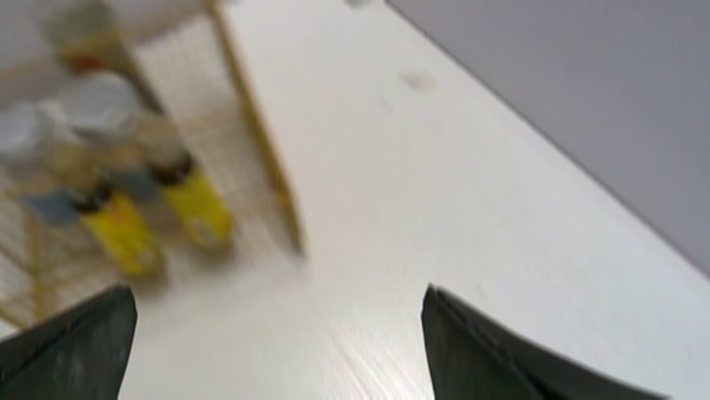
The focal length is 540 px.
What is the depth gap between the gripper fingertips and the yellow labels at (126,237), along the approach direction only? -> Approx. 20.9 cm.
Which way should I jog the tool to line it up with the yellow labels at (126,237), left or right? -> Left.
